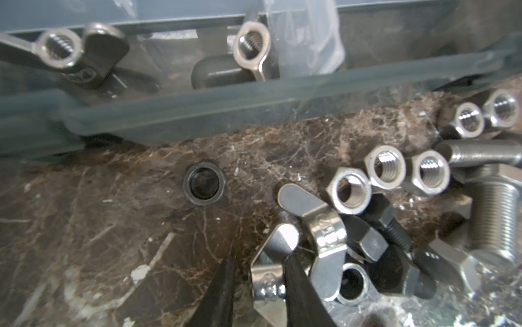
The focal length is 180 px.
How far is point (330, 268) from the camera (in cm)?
9.1
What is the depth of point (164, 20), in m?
0.098
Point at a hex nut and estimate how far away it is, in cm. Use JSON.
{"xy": [426, 181], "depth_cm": 11.1}
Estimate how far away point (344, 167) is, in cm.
9.9
